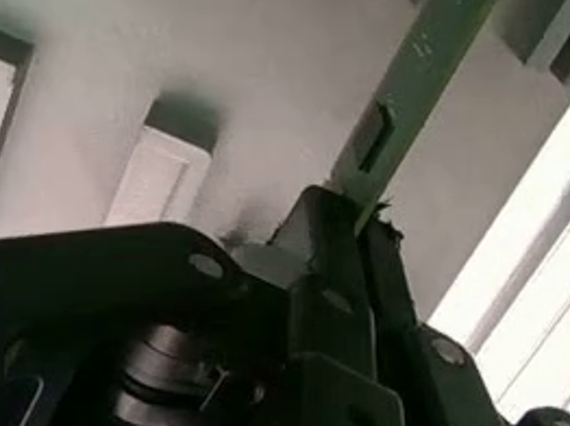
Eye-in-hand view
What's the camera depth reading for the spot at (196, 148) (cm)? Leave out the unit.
20.0
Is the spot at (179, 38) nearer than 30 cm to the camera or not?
Yep.
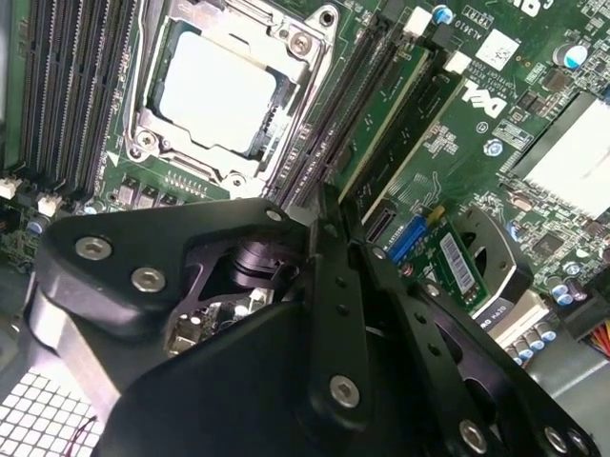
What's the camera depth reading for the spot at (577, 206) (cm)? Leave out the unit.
17.3
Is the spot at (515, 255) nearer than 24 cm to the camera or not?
Yep.
